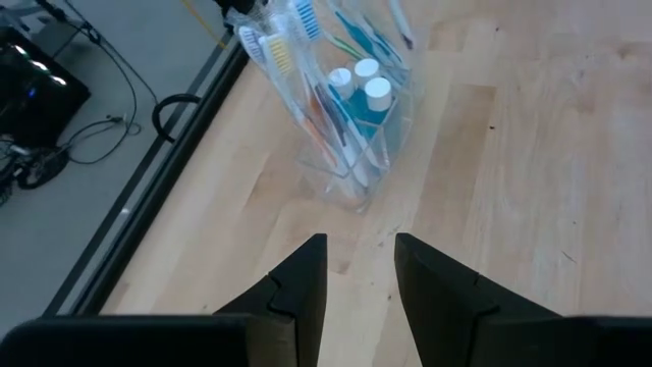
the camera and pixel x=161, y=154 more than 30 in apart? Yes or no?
yes

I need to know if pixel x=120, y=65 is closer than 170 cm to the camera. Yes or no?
no

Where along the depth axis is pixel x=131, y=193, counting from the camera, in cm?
around 161.4 cm

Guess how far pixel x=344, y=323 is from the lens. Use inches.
around 11.6 in

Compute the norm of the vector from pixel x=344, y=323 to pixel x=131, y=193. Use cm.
around 164.9 cm

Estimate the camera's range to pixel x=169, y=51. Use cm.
around 209.6 cm

